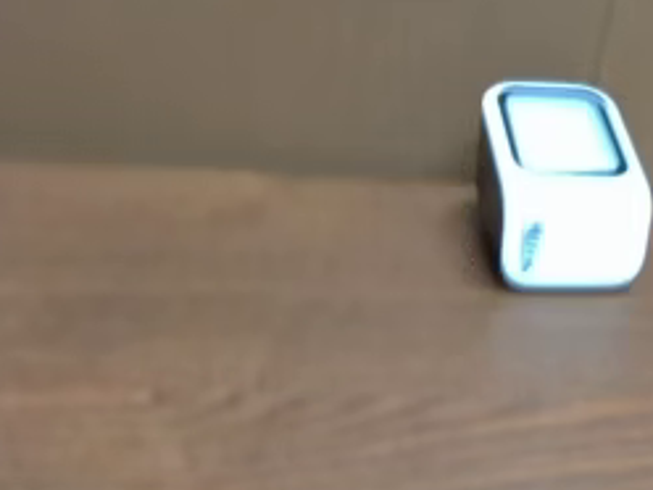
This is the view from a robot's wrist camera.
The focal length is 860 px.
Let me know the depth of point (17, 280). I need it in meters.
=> From where the picture was taken, point (17, 280) is about 0.504 meters away.
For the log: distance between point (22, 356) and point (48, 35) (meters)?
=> From point (22, 356) to point (48, 35) it is 0.272 meters.
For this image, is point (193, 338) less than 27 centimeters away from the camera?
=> Nope.
